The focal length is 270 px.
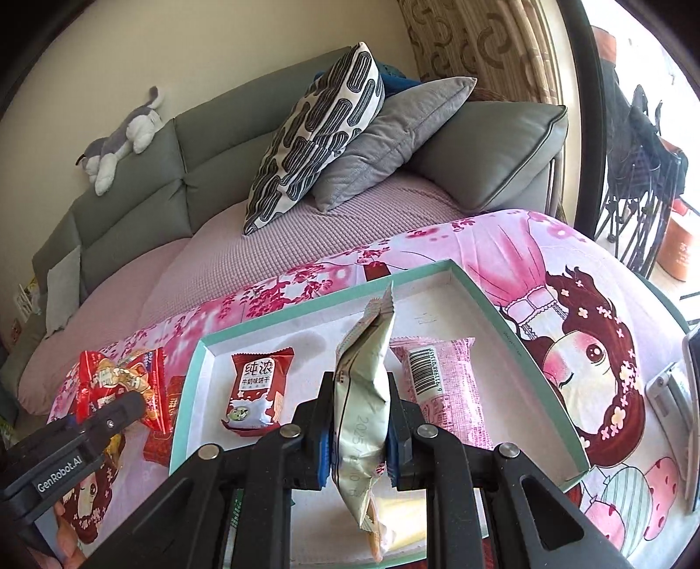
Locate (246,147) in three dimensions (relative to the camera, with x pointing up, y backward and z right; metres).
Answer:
(0.564, -0.760, -0.376)

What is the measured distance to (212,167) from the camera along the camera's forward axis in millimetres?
769

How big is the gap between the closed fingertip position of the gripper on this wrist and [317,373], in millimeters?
111

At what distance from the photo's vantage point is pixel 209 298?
16.09 inches

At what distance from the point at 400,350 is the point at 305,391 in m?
0.090

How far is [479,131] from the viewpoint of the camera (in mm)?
362

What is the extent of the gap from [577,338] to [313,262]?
13.16 inches

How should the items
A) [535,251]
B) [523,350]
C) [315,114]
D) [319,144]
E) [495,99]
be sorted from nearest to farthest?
[523,350] → [535,251] → [315,114] → [319,144] → [495,99]

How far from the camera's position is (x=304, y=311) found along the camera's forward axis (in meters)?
0.269

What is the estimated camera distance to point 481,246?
0.303 metres

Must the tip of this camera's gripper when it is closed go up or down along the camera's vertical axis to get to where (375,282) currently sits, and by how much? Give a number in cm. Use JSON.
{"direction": "up", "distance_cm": 6.2}

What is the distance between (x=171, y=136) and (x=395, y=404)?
124.9 centimetres

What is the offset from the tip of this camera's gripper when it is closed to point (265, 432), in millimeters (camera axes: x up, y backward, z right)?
(-60, -59, -71)

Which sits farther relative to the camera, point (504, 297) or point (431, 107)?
point (431, 107)

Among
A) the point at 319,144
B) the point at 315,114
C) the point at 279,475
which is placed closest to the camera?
the point at 279,475

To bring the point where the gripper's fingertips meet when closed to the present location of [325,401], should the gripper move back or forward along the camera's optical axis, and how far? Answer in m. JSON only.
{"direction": "back", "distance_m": 0.036}

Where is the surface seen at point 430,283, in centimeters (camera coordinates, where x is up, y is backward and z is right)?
(2.6, -26.7, 7.7)

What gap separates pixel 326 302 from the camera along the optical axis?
267 mm

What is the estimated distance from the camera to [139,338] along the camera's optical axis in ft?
1.182

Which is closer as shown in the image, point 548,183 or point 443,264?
point 443,264

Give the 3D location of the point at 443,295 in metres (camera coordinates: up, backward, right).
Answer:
(0.014, -0.260, 0.089)

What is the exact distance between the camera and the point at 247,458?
0.068 meters

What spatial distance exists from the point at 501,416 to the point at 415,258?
0.681ft

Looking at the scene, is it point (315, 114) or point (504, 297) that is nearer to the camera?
point (504, 297)

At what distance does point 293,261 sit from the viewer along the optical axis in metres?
0.397

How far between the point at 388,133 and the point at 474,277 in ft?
1.083

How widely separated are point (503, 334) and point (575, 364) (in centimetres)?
7.4
